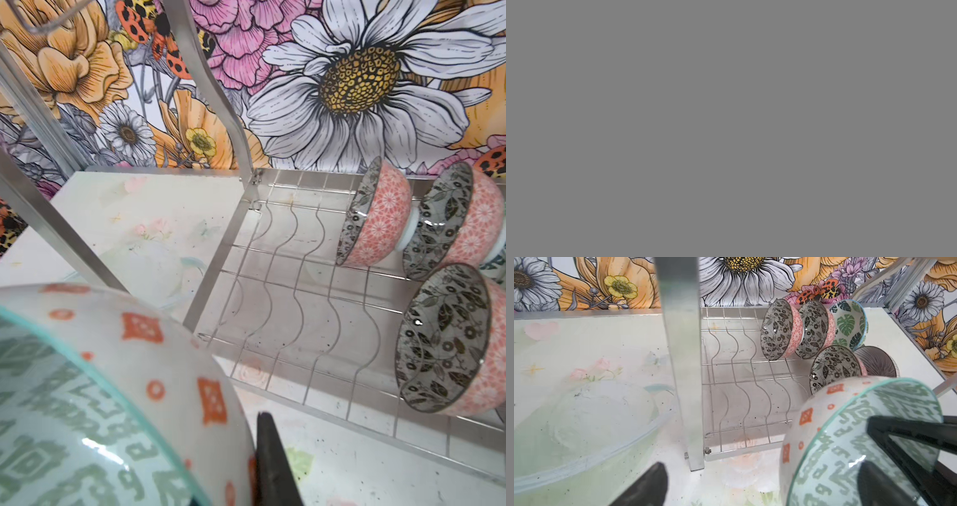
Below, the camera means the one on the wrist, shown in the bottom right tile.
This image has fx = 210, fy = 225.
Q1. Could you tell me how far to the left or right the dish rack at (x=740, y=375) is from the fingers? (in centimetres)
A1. Left by 3.9 centimetres

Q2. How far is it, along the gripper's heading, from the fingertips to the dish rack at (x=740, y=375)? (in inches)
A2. Roughly 11.0 inches

